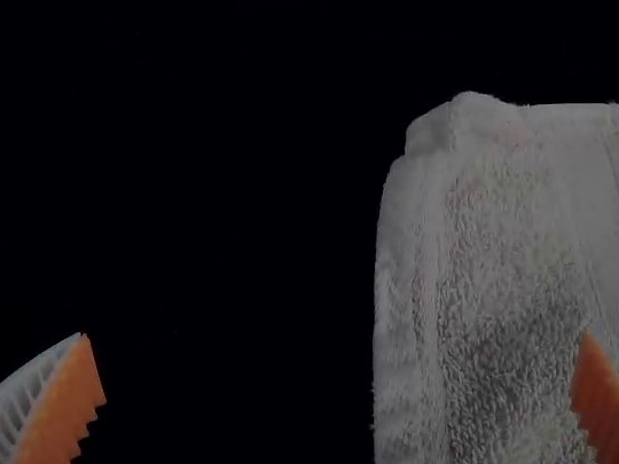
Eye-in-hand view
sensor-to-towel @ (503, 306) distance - 16.5 centimeters
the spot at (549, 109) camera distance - 19.4 centimeters
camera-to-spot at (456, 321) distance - 16.2 centimeters
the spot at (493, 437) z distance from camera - 15.0 centimeters
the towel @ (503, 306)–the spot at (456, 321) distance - 1.5 centimeters
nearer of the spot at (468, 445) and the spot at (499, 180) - the spot at (468, 445)
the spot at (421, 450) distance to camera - 14.8 centimeters
